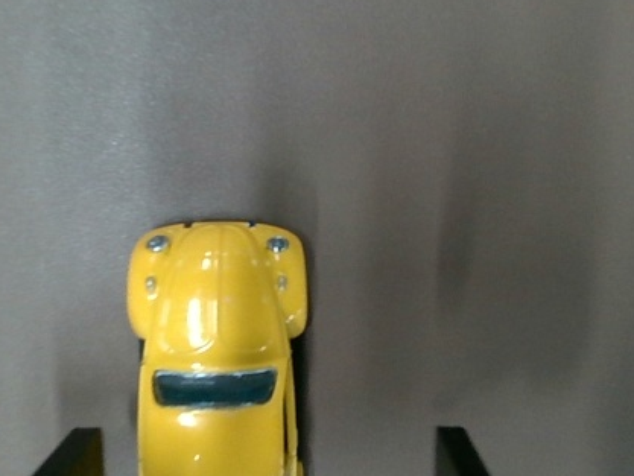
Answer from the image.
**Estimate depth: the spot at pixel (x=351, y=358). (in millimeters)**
179 mm

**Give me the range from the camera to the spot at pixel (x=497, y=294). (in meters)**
0.180 m

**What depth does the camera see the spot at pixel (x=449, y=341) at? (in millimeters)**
181 mm

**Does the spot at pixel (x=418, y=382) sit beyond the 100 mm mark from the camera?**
yes

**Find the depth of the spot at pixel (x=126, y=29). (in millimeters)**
160 mm

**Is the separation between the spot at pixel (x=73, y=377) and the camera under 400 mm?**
yes

